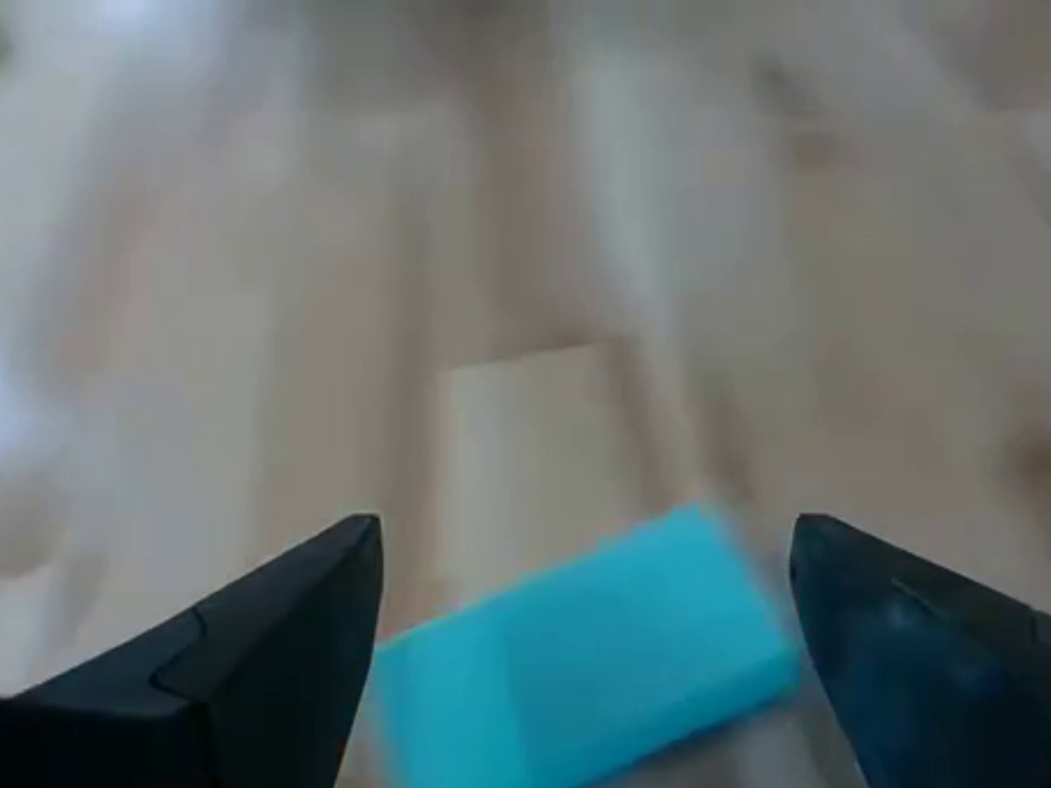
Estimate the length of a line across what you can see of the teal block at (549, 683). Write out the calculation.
Physical size ≈ 6.1 cm
Opposite edges: (389, 756), (762, 588)
Size in pixels = √((762 − 389)² + (756 − 588)²) = 409 px
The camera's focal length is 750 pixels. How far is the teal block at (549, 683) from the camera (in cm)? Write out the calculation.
Depth = focal length × physical size ÷ size in pixels = 750 × 6.1 ÷ 409 = 11.2 cm
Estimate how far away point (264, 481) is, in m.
0.16
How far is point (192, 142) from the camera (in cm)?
23.8
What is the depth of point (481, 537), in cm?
14.1
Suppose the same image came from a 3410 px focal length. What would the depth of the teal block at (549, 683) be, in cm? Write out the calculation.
Depth = focal length × physical size ÷ size in pixels = 3410 × 6.1 ÷ 409 = 50.9 cm
